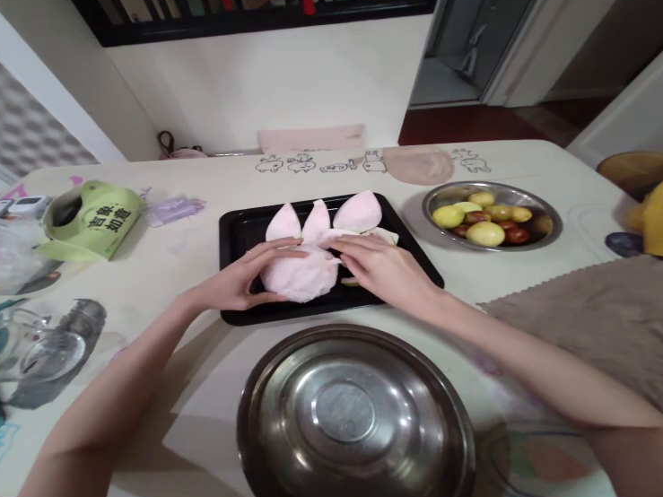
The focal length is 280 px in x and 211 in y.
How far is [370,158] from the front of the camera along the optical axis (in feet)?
2.281

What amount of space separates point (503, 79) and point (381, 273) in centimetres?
289.4

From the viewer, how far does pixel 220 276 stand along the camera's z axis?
35.0 centimetres

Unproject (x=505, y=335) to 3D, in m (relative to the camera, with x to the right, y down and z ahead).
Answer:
(0.172, 0.115, 0.325)

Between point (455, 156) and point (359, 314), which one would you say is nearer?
point (359, 314)

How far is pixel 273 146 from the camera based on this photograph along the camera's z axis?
1.111m

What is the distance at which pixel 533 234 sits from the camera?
1.671 feet

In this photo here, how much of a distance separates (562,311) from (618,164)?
52.4 centimetres

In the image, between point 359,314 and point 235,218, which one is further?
point 235,218

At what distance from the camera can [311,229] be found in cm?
51.2

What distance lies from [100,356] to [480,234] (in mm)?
607

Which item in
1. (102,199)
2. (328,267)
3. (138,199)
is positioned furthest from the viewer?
(138,199)

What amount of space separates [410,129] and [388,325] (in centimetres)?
259.0

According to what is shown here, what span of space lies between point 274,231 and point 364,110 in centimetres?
87.6

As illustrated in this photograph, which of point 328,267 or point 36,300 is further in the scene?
point 36,300

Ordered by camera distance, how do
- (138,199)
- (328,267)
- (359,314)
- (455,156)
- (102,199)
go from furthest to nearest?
(455,156)
(138,199)
(102,199)
(359,314)
(328,267)

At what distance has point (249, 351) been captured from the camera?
0.402m

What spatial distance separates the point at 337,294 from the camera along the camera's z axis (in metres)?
0.433

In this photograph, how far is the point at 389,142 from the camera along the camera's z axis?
1185 millimetres

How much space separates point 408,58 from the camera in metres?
0.888

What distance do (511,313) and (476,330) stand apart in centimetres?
16.4

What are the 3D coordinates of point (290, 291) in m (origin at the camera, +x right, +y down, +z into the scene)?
(-0.057, 0.075, 0.379)

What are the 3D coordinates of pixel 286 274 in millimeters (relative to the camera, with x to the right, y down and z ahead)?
(-61, 45, 366)
